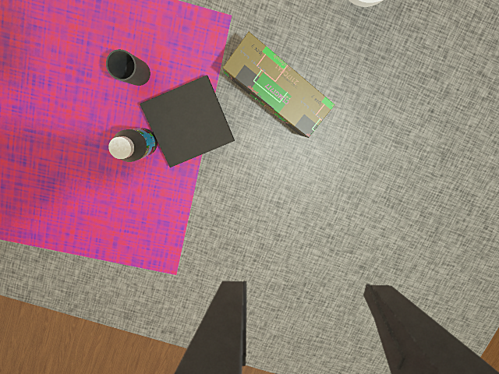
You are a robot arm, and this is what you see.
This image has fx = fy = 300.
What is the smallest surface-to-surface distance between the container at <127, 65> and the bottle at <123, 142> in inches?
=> 2.7 in
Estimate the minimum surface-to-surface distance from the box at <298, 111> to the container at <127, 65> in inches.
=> 4.7 in
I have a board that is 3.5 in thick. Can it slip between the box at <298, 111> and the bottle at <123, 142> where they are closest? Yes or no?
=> Yes
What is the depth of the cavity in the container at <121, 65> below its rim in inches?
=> 2.6 in
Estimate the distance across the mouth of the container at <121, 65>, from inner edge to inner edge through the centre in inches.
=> 1.5 in
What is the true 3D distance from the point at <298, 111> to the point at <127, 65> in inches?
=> 11.0 in
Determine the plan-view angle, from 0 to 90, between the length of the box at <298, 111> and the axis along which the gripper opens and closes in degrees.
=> 36°
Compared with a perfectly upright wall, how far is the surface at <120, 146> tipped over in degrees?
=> 90°
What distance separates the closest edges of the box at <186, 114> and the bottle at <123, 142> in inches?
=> 0.2 in
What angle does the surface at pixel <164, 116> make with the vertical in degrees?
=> 90°
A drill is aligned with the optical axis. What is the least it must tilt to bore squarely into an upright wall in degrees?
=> 77°
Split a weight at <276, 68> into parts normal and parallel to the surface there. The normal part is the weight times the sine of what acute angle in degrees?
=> 90°
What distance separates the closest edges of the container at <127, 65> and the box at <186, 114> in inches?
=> 1.1 in
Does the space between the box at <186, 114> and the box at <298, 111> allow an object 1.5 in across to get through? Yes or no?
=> No
